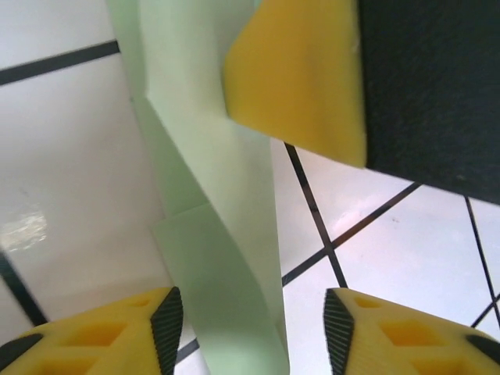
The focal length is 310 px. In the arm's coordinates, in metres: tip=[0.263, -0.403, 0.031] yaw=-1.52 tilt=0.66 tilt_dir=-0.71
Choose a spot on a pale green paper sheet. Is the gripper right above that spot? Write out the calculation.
Pale green paper sheet: at (217, 236)
Where the gripper would land: (226, 283)
Error right in the picture ≈ -0.003 m
Error up in the picture ≈ 0.017 m
Picture right, in the arm's axes = (cos(yaw), sin(yaw)) = (cos(-1.52), sin(-1.52)) = (0.051, -0.999)
Picture up, in the arm's axes = (-sin(yaw), cos(yaw)) = (0.999, 0.051)
Move = error right · picture right + error up · picture up = -0.003 · (0.051, -0.999) + 0.017 · (0.999, 0.051) = (0.017, 0.004) m
Target = tip + move = (0.263, -0.403) + (0.017, 0.004) = (0.280, -0.399) m
Distance to move = √(0.017² + 0.004²) = 0.017 m
Lined up (within 0.02 m)? 0.017 < 0.02, so yes
